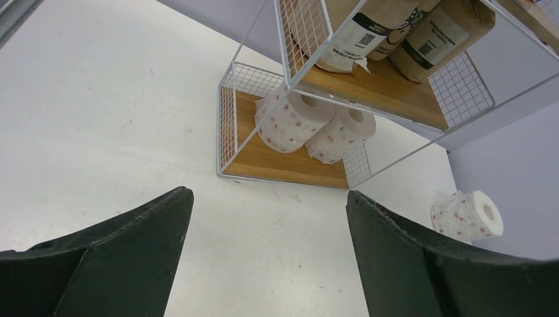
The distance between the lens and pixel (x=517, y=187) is 78 centimeters.
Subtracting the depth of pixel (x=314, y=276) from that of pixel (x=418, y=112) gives -8 centimeters.
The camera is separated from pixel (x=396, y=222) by 10 centimeters.
